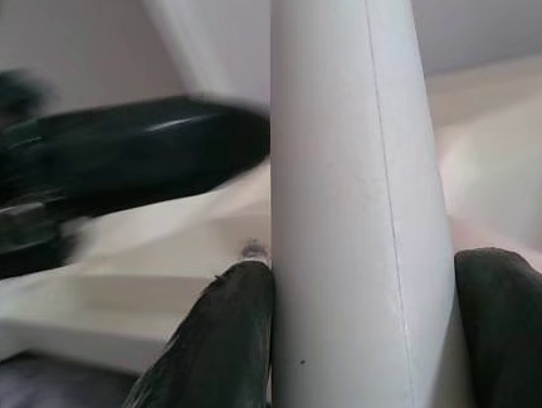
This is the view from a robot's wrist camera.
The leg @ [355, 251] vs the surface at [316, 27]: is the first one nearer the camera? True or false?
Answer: True.
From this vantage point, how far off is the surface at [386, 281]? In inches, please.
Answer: 3.1 in from the camera.
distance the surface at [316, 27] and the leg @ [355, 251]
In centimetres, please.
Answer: Roughly 4.8 cm.
